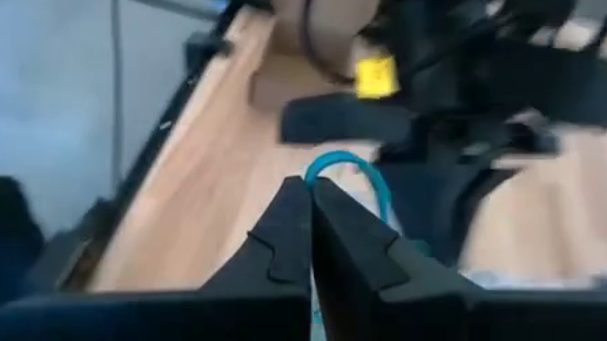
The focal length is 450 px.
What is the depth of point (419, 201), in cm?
22.7
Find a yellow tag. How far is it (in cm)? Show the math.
Position in the image: (375, 68)
Edges: (357, 80), (395, 74)
Size in pixels = sqrt((395 - 357)^2 + (80 - 74)^2) = 38 px
Real size ≈ 1.6 cm
Depth = focal length * real size / size in pixels = 450 * 1.6 / 38 = 18.9 cm
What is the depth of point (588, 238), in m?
0.449
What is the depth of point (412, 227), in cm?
23.1
